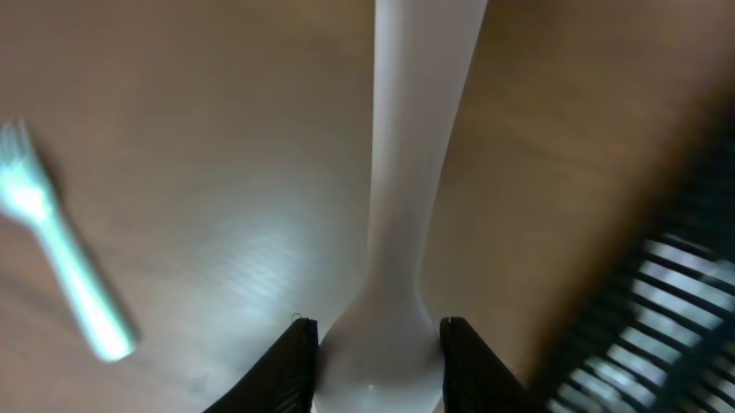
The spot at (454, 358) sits 7.1 centimetres from the camera.
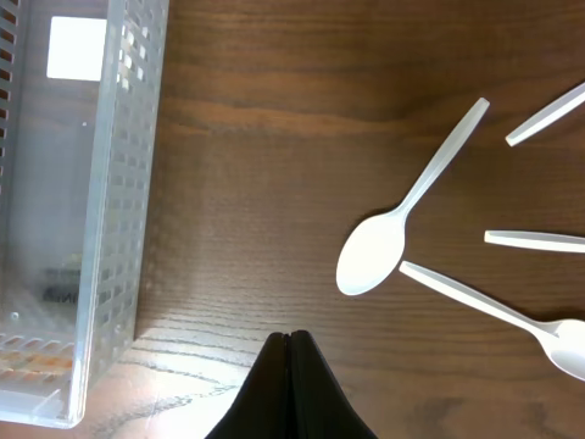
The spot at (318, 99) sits 28.2 centimetres from the camera.
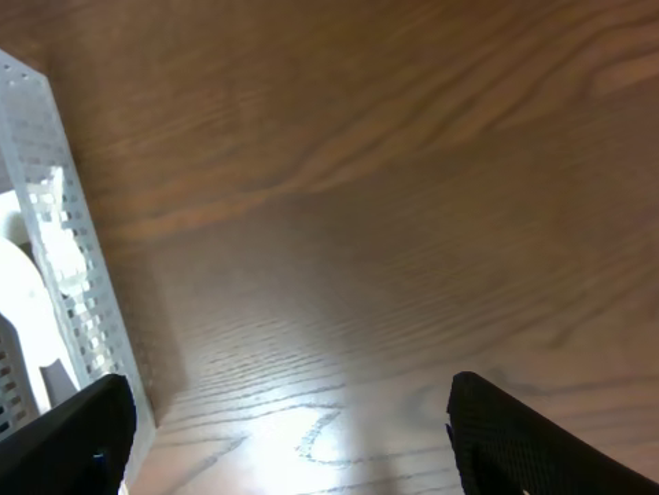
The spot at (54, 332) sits 35.0 centimetres from the camera.
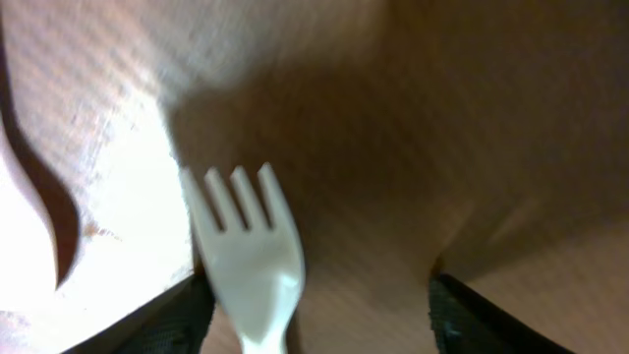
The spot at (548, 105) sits 7.0 centimetres from the camera.
